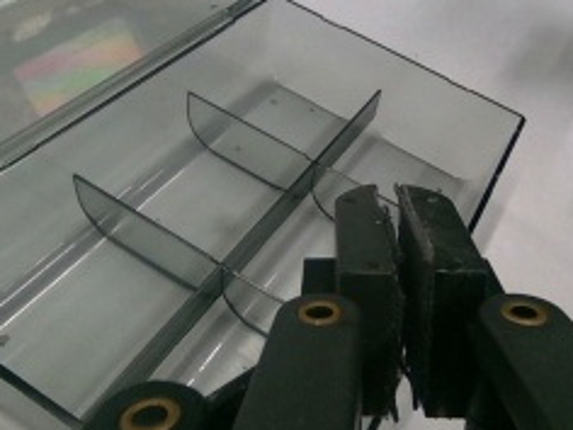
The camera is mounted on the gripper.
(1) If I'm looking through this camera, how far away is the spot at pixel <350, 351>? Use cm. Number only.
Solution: 6.4
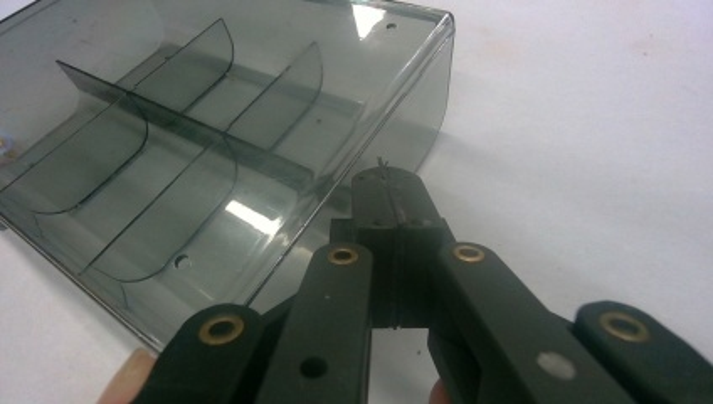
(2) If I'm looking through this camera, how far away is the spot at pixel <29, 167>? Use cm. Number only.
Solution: 16.7
